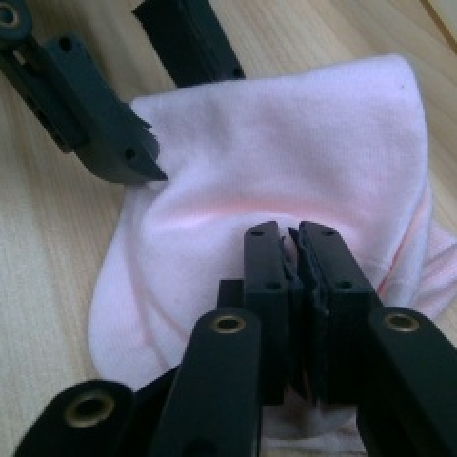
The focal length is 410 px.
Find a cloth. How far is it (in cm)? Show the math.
Location: (296, 147)
Edge pixels: (109, 250), (425, 173)
Span in pixels = √((425 - 109)² + (250 - 173)²) = 325 px
Real span ≈ 8.1 cm
Distance from the camera = focal length · real span / span in pixels = 410 · 8.1 / 325 = 10.2 cm
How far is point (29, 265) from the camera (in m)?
0.112
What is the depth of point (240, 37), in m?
0.162
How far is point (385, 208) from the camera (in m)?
0.095
